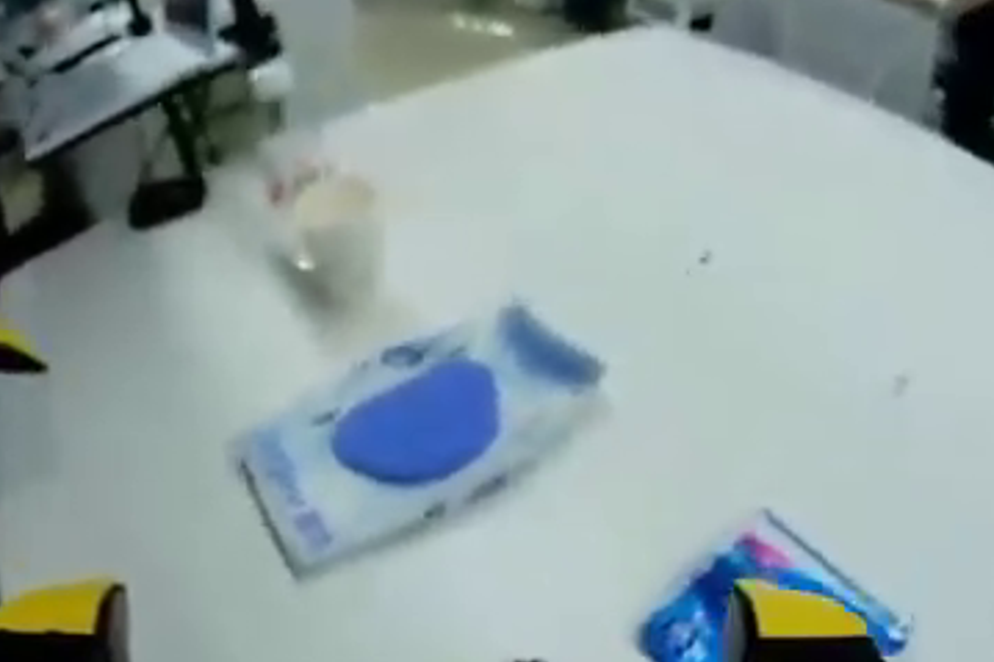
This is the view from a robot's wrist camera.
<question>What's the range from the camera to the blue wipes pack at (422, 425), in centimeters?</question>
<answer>35.5 cm</answer>
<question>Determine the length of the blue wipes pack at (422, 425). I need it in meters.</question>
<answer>0.214 m</answer>
